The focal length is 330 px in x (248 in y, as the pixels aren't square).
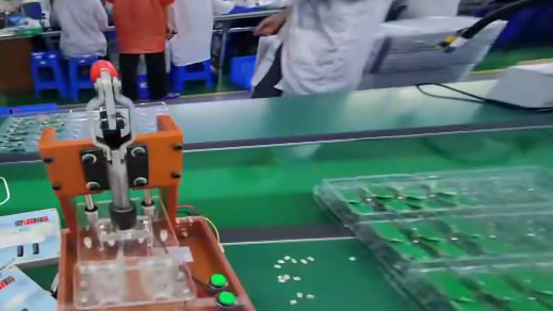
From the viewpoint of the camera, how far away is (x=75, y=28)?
9.374 ft

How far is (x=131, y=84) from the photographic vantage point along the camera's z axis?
3254 millimetres

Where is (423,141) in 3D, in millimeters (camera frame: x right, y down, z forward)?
(466, -55, 1601)

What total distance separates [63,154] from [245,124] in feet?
6.22

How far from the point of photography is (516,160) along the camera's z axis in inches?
58.02

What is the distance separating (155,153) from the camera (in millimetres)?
278

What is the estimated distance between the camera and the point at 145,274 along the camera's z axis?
32.3 cm

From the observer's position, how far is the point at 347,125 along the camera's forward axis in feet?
5.55

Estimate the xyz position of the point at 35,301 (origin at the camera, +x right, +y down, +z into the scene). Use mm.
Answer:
(-250, 223, 294)

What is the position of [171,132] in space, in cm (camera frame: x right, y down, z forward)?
(-8.0, -2.8, 28.0)

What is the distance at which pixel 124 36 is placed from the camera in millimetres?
2583

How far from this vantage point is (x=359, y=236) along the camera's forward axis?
0.54 metres

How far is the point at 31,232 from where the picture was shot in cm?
38.2

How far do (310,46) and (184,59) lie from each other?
2.04m
